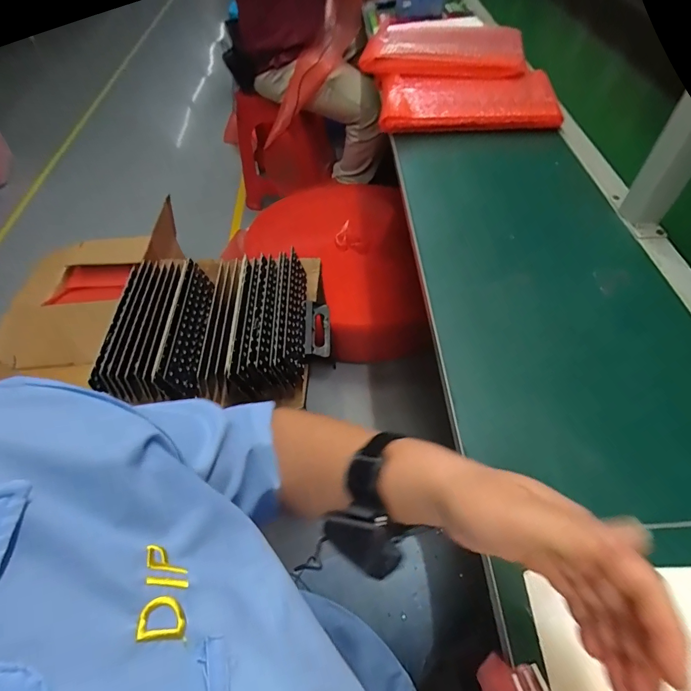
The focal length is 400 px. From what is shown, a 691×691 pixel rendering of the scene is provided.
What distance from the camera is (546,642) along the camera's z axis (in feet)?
1.015

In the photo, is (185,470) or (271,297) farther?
(271,297)

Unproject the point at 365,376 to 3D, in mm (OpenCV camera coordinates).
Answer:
(70, 106, 1366)

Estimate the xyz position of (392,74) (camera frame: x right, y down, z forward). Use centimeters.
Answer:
(9.9, -56.5, 83.6)

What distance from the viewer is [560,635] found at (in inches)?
12.12

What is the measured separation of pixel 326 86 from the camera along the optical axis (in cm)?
151.8

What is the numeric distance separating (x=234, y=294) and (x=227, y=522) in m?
0.613

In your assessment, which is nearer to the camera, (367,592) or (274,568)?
(274,568)

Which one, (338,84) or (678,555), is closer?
(678,555)

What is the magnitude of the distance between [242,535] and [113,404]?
114 millimetres

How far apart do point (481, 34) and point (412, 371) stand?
0.870m

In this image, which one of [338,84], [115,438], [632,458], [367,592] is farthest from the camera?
[338,84]

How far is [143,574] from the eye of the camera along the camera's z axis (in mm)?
195

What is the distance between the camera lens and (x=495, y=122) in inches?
29.32

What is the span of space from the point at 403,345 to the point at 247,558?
1.044m

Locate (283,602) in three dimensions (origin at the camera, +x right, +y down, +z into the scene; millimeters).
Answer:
(-38, 155, 241)

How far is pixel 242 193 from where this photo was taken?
6.859 ft

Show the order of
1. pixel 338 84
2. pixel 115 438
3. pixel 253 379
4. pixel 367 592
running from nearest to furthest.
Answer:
pixel 115 438, pixel 367 592, pixel 253 379, pixel 338 84

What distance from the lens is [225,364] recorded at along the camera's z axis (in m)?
0.680

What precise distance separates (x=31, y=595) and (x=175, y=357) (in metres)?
0.578

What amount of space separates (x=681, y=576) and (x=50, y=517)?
1.462 feet

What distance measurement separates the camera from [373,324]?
1.215 meters

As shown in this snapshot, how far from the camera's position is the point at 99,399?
0.780 ft
